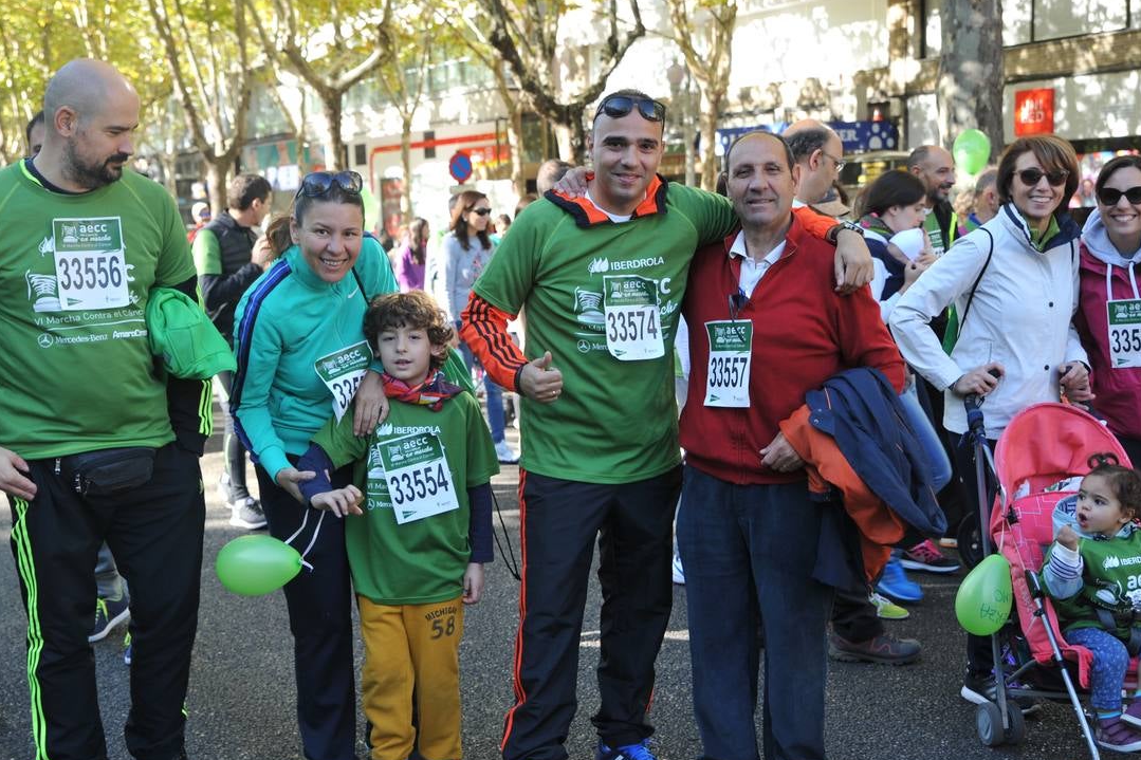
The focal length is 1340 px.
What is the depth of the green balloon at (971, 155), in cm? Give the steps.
Edges: (971, 128), (971, 177)
True size ≈ 30.9 cm
Size in the image = 177 - 128 = 49 px
Distance = focal length · true size / size in the image = 1340 · 30.9 / 49 = 845.0 cm
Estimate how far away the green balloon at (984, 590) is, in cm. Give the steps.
Edges: (986, 555), (986, 636)
True size ≈ 25.3 cm
Size in the image = 636 - 555 = 81 px
Distance = focal length · true size / size in the image = 1340 · 25.3 / 81 = 418.5 cm
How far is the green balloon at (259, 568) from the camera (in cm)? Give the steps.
Edges: (214, 565), (303, 565)
True size ≈ 25.3 cm
Size in the image = 303 - 214 = 89 px
Distance = focal length · true size / size in the image = 1340 · 25.3 / 89 = 380.9 cm
